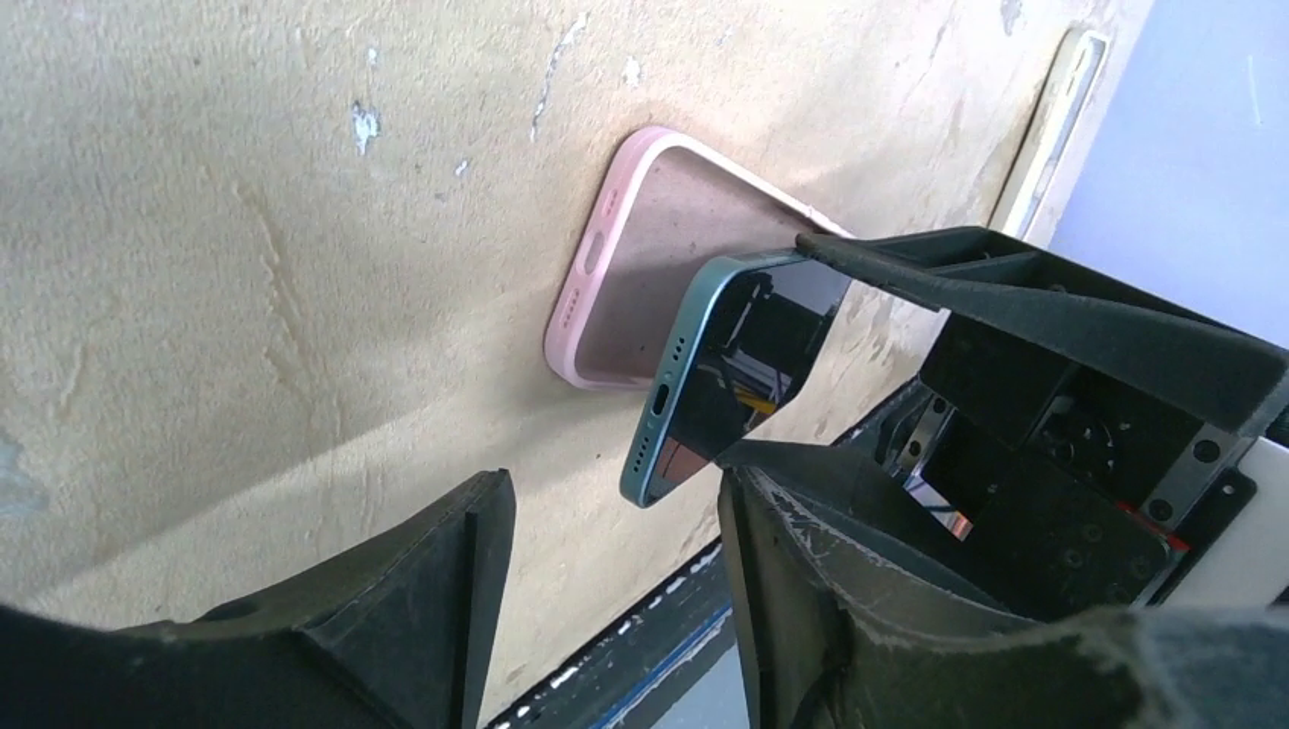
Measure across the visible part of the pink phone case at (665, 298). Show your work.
Real span ≈ 8.0 cm
Opposite edges: (611, 388), (744, 168)
Span in pixels = sqrt((744 - 611)^2 + (388 - 168)^2) = 257 px
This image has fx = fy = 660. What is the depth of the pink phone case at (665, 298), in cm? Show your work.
Distance from the camera = focal length * real span / span in pixels = 660 * 8.0 / 257 = 20.5 cm
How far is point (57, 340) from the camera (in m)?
0.102
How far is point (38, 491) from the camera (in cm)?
10.9
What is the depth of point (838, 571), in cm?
8.6
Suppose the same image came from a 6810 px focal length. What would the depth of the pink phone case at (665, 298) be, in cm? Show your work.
Distance from the camera = focal length * real span / span in pixels = 6810 * 8.0 / 257 = 212.0 cm
